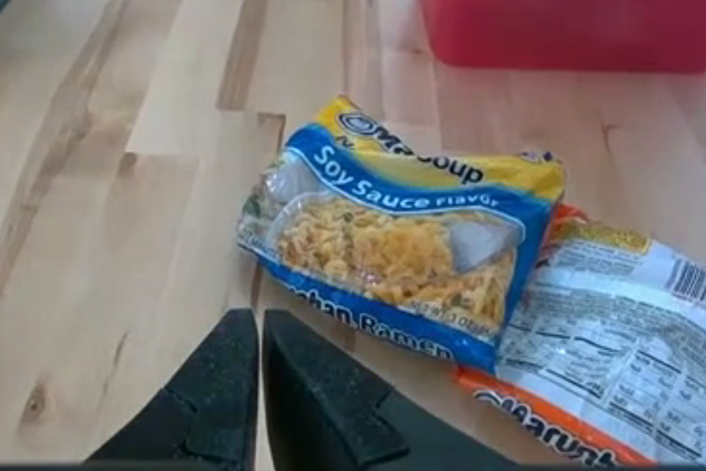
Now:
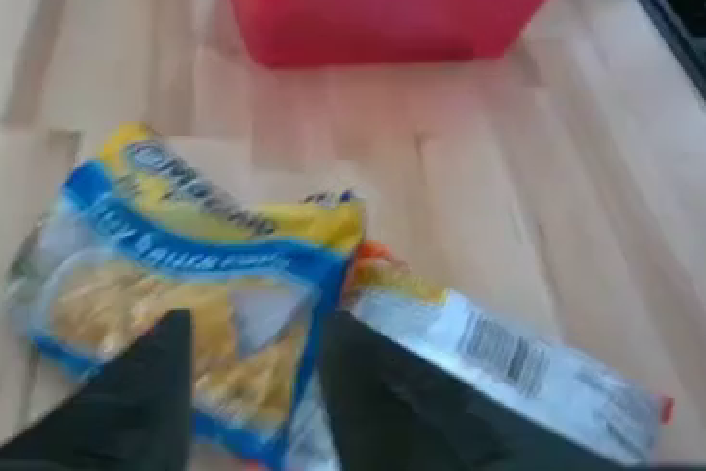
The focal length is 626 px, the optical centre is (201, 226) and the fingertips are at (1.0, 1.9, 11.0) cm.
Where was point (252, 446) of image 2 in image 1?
[470, 349]
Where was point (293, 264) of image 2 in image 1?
[500, 205]
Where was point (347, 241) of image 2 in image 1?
[550, 191]
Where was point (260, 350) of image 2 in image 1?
[474, 269]
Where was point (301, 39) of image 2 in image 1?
[491, 38]
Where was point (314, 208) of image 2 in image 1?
[518, 161]
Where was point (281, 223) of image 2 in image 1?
[488, 172]
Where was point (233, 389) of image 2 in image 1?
[451, 299]
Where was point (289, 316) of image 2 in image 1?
[500, 244]
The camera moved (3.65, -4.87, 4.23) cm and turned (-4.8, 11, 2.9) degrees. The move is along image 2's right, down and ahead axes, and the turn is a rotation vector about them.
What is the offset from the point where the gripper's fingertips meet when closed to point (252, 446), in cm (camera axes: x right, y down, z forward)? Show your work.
In image 1: (470, 349)
Lens distortion: small
Without the rotation = (470, 349) rotated by (4.8, -11, -2.9) degrees = (339, 280)
Parallax in y = 280 - 446 = -166 px
Pixels from centre = 280 - 226 = 54 px
Depth = (focal length * move down - pixels from centre * move ahead) / parallax = (626 * (-4.87) - 54 * 4.23) / (-166) = (-3048.62 - 228.42) / (-166) = -3277.04 / (-166) = 19.7 cm
Right of the camera = (x - centre x) * depth / focal length = (252 - 201) * 19.7 / 626 = 1.6 cm
Down from the camera = (y - centre y) * depth / focal length = (446 - 226) * 19.7 / 626 = 6.9 cm
From the fingertips = (right, down, depth) - fingertips = (1.6, 6.9, 19.7) - (1.0, 1.9, 11.0) = (0.6, 5.0, 8.7) cm
Between the fingers? no
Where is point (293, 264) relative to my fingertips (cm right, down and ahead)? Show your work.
In image 1: (500, 205)
Lens distortion: small
Without the rotation = (500, 205) rotated by (4.8, -11, -2.9) degrees = (362, 144)
Parallax in y = 144 - 264 = -120 px
Pixels from centre = 144 - 226 = -82 px
Depth = (focal length * move down - pixels from centre * move ahead) / parallax = (626 * (-4.87) - (-82) * 4.23) / (-120) = (-3048.62 - (-346.86)) / (-120) = -2701.76 / (-120) = 22.5 cm
Right of the camera = (x - centre x) * depth / focal length = (293 - 201) * 22.5 / 626 = 3.3 cm
Down from the camera = (y - centre y) * depth / focal length = (264 - 226) * 22.5 / 626 = 1.4 cm
From the fingertips = (right, down, depth) - fingertips = (3.3, 1.4, 22.5) - (1.0, 1.9, 11.0) = (2.3, -0.5, 11.5) cm
Between the fingers? no
